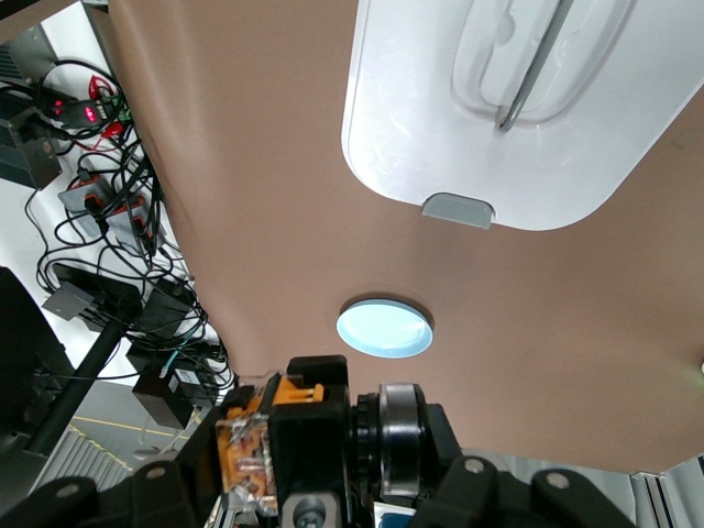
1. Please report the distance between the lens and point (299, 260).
Approximately 723 mm
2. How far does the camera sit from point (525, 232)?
Approximately 598 mm
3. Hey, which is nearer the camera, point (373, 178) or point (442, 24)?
Point (442, 24)
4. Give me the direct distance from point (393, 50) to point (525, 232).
Approximately 382 mm
